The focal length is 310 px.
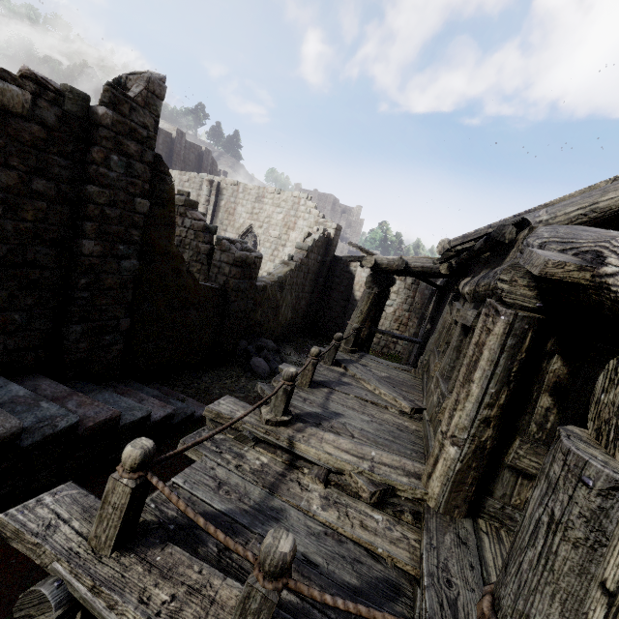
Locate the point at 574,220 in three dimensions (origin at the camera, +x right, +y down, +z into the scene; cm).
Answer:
(277, -93, 323)

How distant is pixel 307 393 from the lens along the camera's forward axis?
538 centimetres

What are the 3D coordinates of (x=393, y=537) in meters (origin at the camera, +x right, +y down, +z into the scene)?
(0.81, 2.19, 2.98)

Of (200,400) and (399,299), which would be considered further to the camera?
(399,299)

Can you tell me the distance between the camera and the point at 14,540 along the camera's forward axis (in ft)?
6.91

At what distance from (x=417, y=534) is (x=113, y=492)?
278 centimetres

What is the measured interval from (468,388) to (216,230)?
11.7 meters

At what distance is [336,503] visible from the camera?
3244mm

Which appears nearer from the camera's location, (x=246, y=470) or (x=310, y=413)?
(x=246, y=470)

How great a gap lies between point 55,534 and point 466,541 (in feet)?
11.1

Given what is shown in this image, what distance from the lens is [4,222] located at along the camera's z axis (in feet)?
17.2

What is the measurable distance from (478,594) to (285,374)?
2717mm

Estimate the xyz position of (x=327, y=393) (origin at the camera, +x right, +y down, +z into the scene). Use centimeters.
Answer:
(32, 150, 557)

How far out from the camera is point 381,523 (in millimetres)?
3111

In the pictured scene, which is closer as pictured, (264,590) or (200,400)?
(264,590)

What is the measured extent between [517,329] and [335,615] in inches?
111

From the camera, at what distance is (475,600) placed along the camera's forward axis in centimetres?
241

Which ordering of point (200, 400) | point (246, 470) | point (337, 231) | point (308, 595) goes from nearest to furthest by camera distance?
point (308, 595), point (246, 470), point (200, 400), point (337, 231)

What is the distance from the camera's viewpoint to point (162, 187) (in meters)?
7.80

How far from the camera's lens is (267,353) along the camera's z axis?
12.9 metres

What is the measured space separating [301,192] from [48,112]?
1651 cm

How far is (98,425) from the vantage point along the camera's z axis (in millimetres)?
5246

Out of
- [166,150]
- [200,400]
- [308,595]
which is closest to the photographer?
[308,595]
